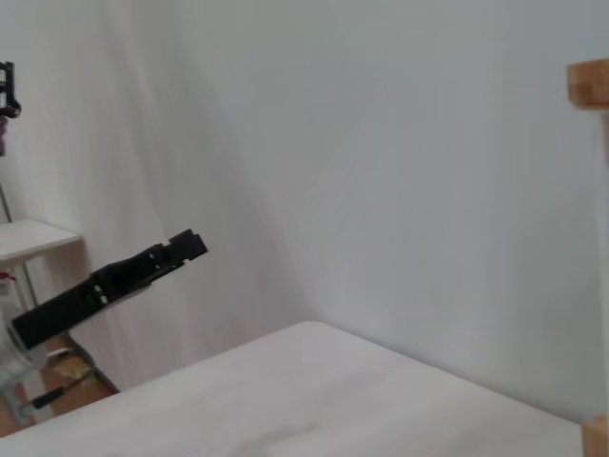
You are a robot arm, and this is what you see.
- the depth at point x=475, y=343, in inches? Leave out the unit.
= 25.5
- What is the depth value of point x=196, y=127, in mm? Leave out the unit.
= 1050
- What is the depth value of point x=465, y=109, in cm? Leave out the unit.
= 57.7
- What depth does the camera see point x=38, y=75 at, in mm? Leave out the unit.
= 1780
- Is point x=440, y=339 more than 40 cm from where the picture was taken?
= yes
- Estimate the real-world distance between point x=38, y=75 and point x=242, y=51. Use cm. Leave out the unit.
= 118.8
